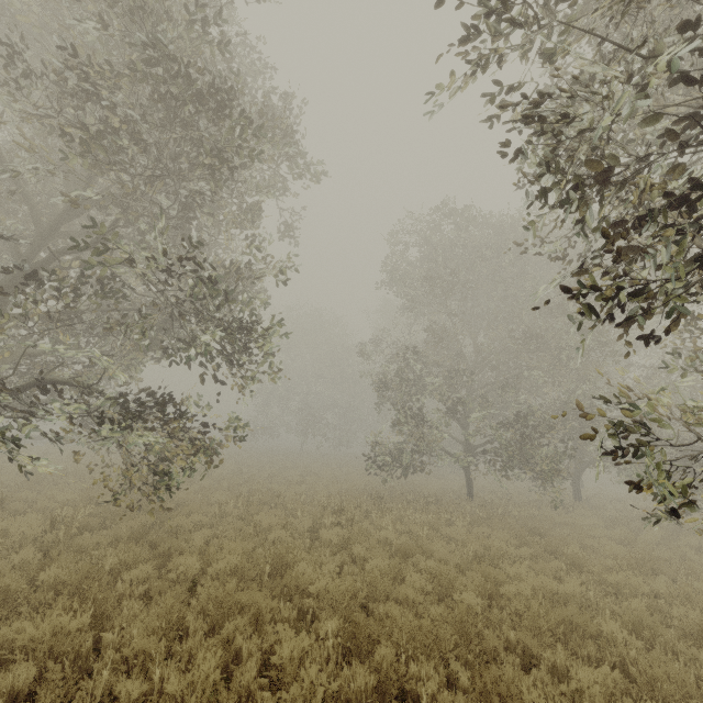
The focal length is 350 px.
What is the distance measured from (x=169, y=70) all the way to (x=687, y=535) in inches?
772

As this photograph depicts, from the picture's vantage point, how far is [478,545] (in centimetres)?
899

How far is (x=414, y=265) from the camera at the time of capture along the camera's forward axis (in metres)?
18.9

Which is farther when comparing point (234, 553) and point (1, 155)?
point (1, 155)

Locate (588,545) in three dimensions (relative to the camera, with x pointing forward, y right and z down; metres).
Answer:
(10.62, 7.16, 5.86)

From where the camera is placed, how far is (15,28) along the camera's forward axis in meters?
5.07

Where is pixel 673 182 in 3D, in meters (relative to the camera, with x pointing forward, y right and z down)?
(3.18, 2.92, -1.53)

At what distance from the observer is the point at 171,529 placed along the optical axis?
9.20 metres

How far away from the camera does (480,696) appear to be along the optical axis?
12.5ft

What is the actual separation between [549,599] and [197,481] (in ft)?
46.7

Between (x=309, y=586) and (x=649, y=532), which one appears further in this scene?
(x=649, y=532)

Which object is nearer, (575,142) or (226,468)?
(575,142)

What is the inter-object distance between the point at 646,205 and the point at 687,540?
12.8m

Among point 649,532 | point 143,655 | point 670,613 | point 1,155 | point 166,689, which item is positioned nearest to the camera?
point 166,689

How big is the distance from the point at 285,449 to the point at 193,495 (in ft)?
99.5

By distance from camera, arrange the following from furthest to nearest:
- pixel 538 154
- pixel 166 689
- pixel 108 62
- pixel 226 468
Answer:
pixel 226 468
pixel 108 62
pixel 166 689
pixel 538 154

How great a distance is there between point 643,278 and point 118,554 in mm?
8596

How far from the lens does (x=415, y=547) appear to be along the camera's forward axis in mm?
8797

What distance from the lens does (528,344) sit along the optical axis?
14.9 m

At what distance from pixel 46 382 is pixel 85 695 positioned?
6092 mm

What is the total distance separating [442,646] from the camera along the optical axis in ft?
15.2
